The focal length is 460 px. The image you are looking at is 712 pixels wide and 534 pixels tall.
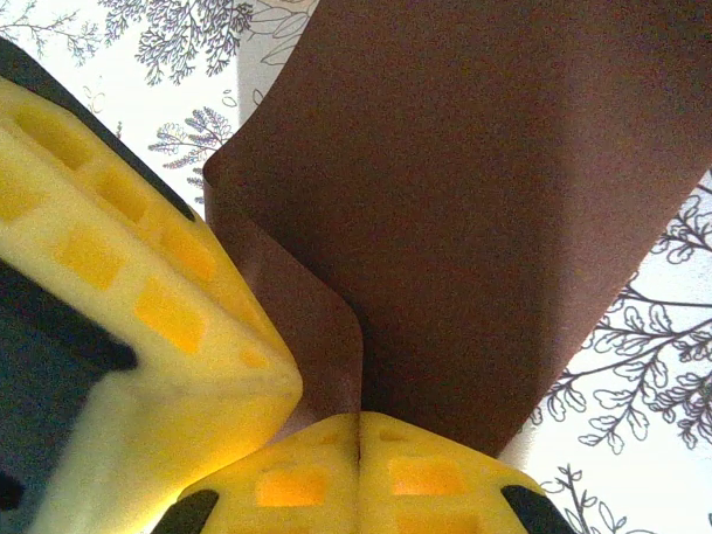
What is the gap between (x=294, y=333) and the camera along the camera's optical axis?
0.107 meters

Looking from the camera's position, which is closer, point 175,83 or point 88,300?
point 88,300

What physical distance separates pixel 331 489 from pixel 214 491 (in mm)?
16

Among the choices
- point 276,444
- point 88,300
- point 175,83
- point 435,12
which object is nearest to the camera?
point 88,300

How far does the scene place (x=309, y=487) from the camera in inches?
2.76

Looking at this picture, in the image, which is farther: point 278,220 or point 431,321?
point 278,220

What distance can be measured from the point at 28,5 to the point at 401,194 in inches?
7.78

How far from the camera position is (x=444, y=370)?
90 mm

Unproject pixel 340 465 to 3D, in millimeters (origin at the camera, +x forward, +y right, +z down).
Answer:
(70, -2, 30)

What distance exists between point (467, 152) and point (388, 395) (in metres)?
0.053

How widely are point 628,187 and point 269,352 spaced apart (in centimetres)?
6.8

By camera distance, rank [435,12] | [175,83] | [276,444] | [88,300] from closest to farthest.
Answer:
1. [88,300]
2. [276,444]
3. [435,12]
4. [175,83]

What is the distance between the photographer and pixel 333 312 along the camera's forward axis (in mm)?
103

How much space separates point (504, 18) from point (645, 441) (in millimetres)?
83

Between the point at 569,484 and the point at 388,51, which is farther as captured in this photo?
the point at 388,51

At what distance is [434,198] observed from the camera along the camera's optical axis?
0.095m

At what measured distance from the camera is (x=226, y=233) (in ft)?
0.393

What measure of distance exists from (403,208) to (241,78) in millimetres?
65

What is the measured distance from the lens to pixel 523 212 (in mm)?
87

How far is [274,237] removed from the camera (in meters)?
0.114

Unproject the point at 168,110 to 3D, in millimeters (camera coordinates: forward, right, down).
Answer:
(139, -58, -48)

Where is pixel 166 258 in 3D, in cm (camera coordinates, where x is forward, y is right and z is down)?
(6.4, -2.7, -0.1)

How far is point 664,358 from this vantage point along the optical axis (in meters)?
0.075
